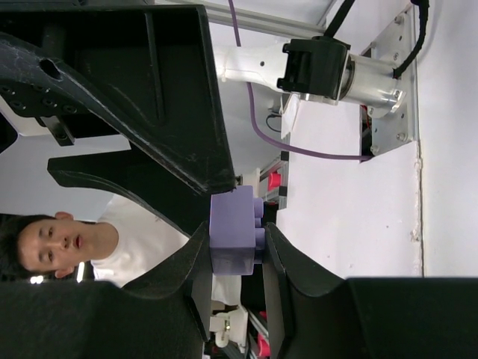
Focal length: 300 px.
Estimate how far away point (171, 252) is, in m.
1.065
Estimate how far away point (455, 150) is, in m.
0.320
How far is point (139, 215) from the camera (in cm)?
106.4
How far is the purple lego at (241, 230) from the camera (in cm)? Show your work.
True size ≈ 2.3 cm
Opposite edges: (209, 231), (265, 230)
Size in pixels = √((265 - 209)² + (231 - 230)²) = 56 px
Depth = focal length × true size / size in pixels = 300 × 2.3 / 56 = 12.3 cm
